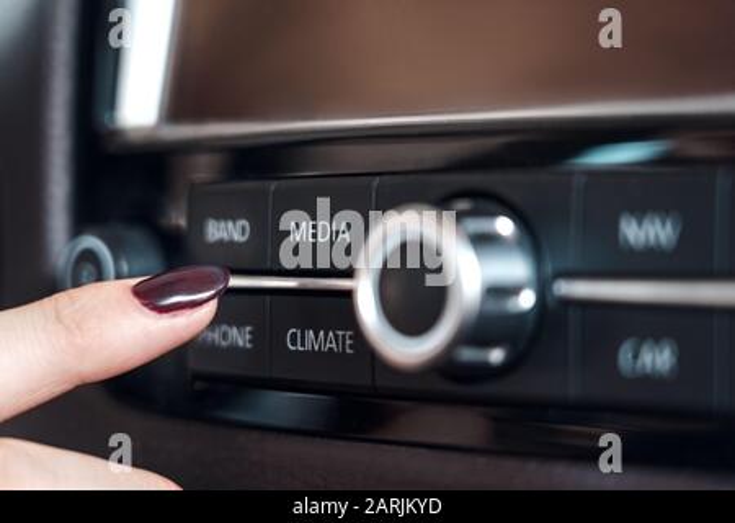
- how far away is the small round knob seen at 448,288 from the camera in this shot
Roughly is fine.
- 26 cm.
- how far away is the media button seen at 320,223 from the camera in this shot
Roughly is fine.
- 29 cm.
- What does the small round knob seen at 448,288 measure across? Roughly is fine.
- 3 cm.
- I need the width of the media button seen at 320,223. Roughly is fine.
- 2 cm.
